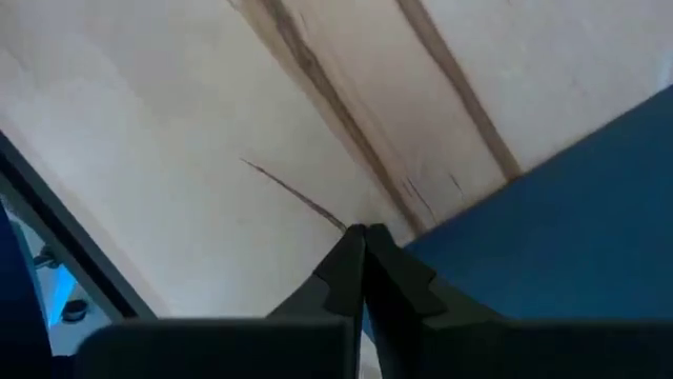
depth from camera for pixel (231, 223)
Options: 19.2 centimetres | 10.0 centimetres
10.0 centimetres
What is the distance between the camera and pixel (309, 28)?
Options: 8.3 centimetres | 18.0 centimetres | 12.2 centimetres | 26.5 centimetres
8.3 centimetres
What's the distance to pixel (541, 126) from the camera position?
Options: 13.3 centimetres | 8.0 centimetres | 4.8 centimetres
8.0 centimetres
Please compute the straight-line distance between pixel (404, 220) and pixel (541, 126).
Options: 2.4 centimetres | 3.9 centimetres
3.9 centimetres
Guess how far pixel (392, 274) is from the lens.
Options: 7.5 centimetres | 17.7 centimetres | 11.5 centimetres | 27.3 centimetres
7.5 centimetres
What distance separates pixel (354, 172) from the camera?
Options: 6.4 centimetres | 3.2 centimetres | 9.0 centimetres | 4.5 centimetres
9.0 centimetres
